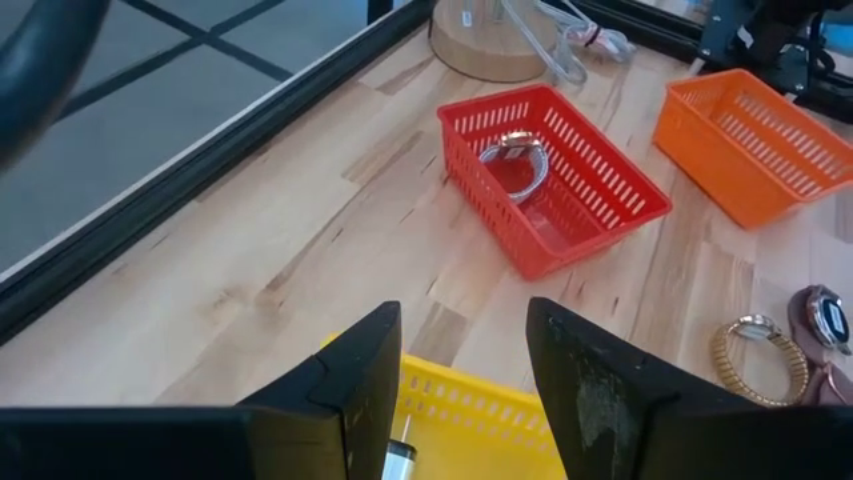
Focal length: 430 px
Which way across the photo must the orange bin at (715, 132) be dragged so that it reaches the yellow bin at (481, 438)? Answer right or left.
Answer:
left
Moving the yellow bin at (481, 438) so it sits at the orange bin at (715, 132): farther from the camera, or closer to the camera?
Answer:
farther
The gripper should steer clear of the orange bin at (715, 132). Does that mean moving down or up in the image?
Answer:
down
